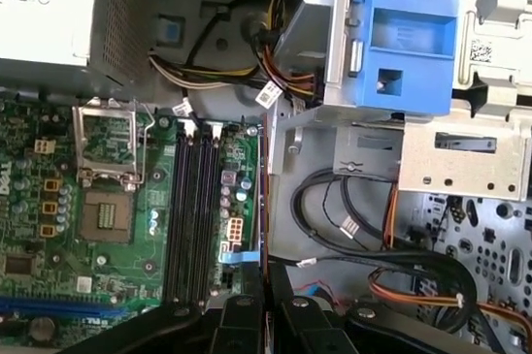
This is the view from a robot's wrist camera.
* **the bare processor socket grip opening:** 1.5 inches.
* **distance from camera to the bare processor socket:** 12.2 inches.
